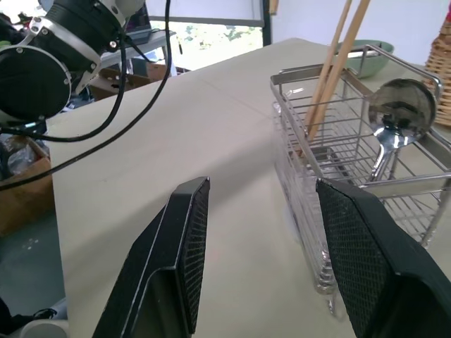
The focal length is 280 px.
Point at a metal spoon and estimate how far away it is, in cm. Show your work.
Location: (403, 105)
Opposite edges: (370, 105), (407, 144)
Apparent size = √((407 − 370)² + (144 − 105)²) = 54 px
True size ≈ 3.9 cm
Distance from the camera = focal length × true size / apparent size = 280 × 3.9 / 54 = 20.2 cm
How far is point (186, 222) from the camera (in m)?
0.068
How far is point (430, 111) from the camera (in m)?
0.189
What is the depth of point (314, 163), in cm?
19.9
